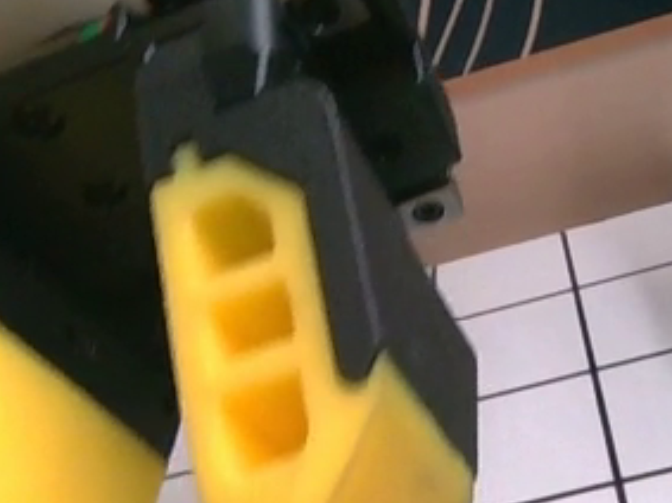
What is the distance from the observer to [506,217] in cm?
77.3

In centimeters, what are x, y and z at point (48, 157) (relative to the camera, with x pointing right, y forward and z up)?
(-4.2, 14.8, 1.3)

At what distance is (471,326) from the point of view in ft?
2.009

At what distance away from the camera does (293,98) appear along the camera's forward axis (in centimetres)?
12.3

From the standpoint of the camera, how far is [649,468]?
16.85 inches

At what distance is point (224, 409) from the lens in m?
0.112

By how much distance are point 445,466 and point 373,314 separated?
0.024 meters

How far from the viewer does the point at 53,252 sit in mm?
162

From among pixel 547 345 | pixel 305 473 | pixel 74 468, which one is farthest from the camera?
pixel 547 345

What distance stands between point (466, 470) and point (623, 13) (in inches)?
25.40

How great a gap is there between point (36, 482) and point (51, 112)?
0.052 meters

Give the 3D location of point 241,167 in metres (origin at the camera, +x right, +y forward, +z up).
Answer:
(-0.011, 0.122, 0.010)

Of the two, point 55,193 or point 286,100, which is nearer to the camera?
point 286,100

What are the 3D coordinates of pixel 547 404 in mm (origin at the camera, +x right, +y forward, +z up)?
(117, 506, -85)

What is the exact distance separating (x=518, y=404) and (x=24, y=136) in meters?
0.412

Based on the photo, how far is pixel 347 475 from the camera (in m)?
0.104

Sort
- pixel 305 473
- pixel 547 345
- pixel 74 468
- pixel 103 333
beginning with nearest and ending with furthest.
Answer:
pixel 305 473
pixel 74 468
pixel 103 333
pixel 547 345

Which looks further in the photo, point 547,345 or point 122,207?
point 547,345

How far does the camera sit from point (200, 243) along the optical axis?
0.121 meters

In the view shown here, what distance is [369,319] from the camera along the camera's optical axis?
107 millimetres

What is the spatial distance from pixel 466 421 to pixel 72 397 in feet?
0.206

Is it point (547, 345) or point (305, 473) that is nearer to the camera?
point (305, 473)

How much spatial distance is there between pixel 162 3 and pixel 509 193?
2.101 ft
